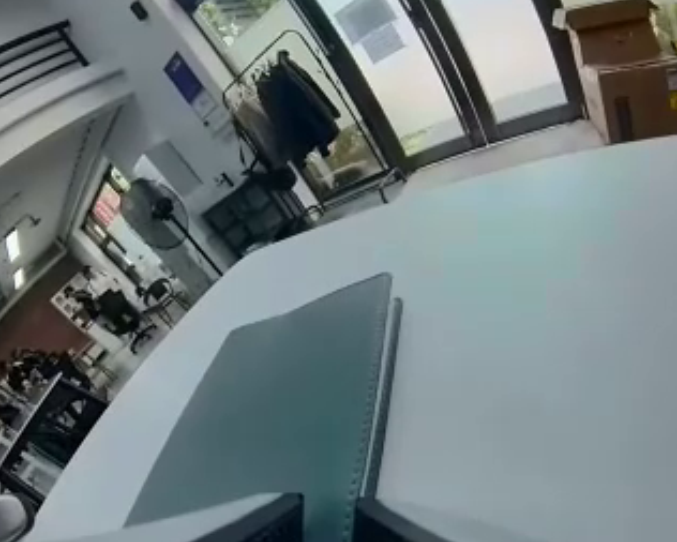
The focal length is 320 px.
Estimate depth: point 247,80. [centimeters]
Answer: Around 265.9 centimeters.
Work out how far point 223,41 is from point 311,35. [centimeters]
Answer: Around 94.3 centimeters.
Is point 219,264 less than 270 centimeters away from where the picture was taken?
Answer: No.
